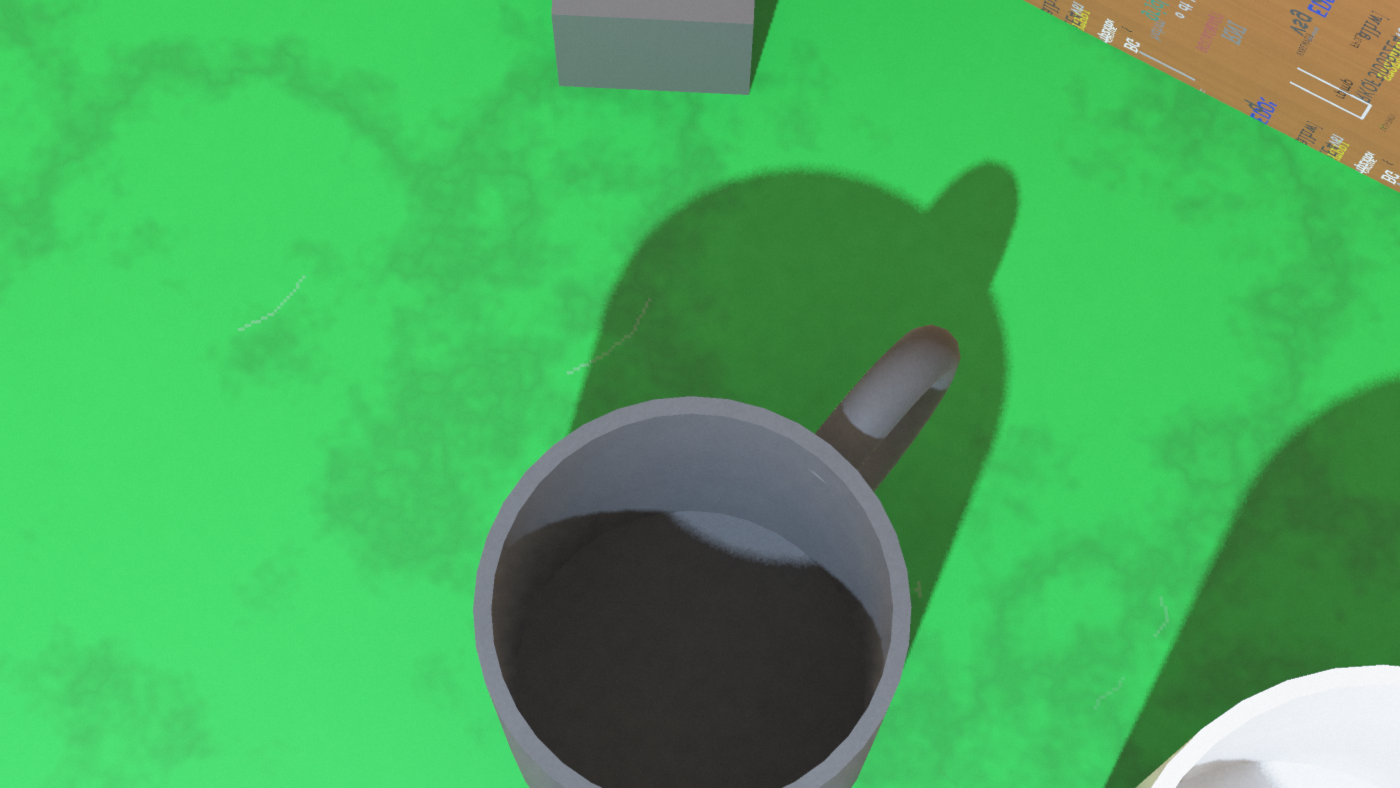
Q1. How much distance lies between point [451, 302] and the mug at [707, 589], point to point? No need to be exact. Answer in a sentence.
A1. It comes to 8 centimeters.

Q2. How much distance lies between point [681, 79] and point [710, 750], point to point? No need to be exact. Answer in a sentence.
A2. It comes to 13 centimeters.

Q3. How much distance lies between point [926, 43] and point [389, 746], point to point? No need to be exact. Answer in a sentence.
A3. It comes to 18 centimeters.

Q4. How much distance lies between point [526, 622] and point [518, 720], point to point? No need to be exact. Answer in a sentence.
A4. It comes to 8 centimeters.

